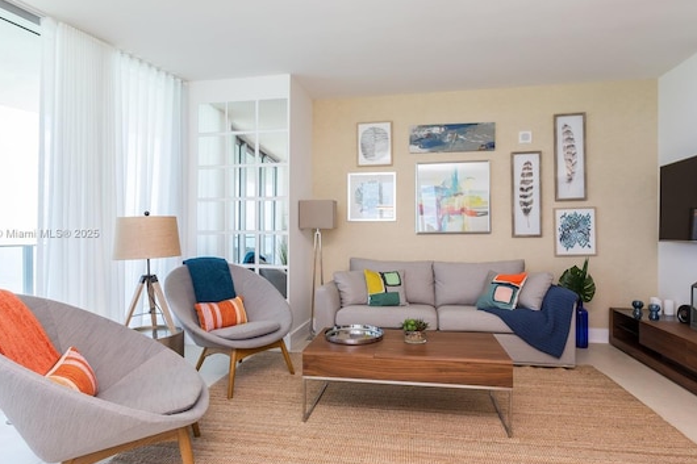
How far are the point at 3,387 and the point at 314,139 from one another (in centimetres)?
388

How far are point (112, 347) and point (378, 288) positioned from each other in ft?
7.58

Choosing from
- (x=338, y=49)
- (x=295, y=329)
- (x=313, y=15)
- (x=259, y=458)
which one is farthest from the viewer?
(x=295, y=329)

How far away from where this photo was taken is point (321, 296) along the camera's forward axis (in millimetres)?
3616

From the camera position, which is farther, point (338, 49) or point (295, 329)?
point (295, 329)

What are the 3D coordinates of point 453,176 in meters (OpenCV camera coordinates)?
(1.19, -0.63, 4.41)

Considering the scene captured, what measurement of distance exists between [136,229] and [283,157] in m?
1.75

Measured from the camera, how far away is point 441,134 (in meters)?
4.45

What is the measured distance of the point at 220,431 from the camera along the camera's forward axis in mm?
2241

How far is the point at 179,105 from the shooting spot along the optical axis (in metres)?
4.17

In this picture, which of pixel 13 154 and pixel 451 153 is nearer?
pixel 13 154

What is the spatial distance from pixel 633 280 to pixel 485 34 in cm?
302

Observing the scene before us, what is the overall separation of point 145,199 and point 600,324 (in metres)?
4.81

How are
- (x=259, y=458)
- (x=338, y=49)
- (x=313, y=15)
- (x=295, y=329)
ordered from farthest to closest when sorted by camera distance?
(x=295, y=329)
(x=338, y=49)
(x=313, y=15)
(x=259, y=458)

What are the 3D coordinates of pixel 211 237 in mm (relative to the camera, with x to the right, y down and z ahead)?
(-1495, 58, 4237)

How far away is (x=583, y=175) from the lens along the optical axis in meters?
4.17

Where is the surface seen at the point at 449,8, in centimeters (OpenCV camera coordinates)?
(71, -158, 274)

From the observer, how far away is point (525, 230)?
4268 mm

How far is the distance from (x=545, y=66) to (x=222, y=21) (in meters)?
2.95

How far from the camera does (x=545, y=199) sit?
14.0ft

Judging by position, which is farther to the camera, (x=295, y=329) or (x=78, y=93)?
(x=295, y=329)

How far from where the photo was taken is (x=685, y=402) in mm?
2623

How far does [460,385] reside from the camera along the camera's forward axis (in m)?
2.22
